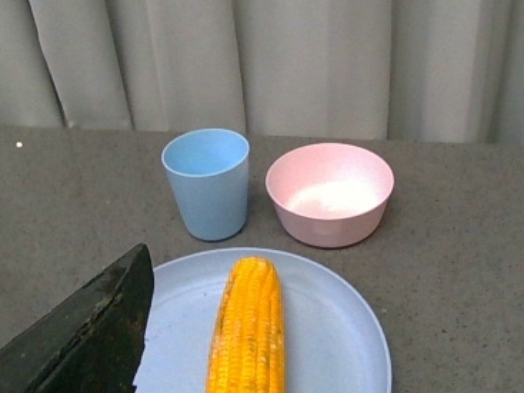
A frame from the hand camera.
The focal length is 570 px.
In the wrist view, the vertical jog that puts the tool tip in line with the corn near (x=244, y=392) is 9.2 inches down.
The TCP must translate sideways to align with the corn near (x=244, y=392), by 2.3 inches left.
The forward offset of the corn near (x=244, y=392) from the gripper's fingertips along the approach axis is 5.4 inches.
